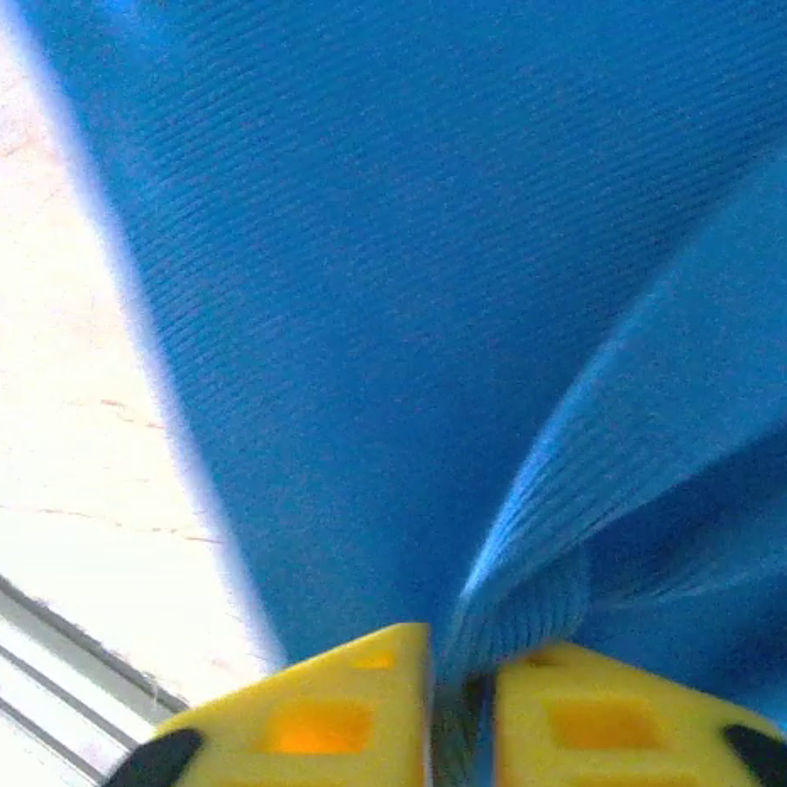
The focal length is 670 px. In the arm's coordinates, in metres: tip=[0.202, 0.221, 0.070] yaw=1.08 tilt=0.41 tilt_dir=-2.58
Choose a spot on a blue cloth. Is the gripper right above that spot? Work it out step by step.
Blue cloth: at (574, 320)
Going straight down, the gripper lands at: (458, 659)
Gap right in the picture ≈ 0.004 m
Gap up in the picture ≈ 0.041 m
Picture right, in the arm's axes = (cos(yaw), sin(yaw)) = (cos(1.08), sin(1.08)) = (0.471, 0.882)
Picture up, in the arm's axes = (-sin(yaw), cos(yaw)) = (-0.882, 0.471)
Move = gap right * picture right + gap up * picture up = 0.004 * (0.471, 0.882) + 0.041 * (-0.882, 0.471) = (-0.034, 0.023) m
New position = tip + move = (0.202, 0.221) + (-0.034, 0.023) = (0.168, 0.244) m
Distance to move = sqrt((-0.034)^2 + 0.023^2) = 0.041 m
Lined up (within 0.02 m)? 0.041 >= 0.02, so no
